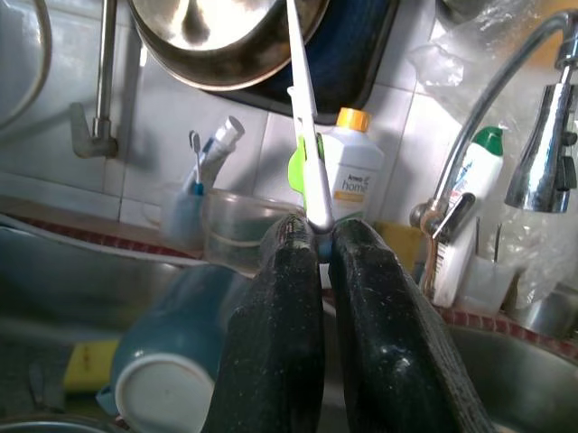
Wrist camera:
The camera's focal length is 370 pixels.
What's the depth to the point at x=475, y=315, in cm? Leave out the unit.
49.7
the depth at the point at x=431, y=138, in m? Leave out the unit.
0.510
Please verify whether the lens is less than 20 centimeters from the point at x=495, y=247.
no
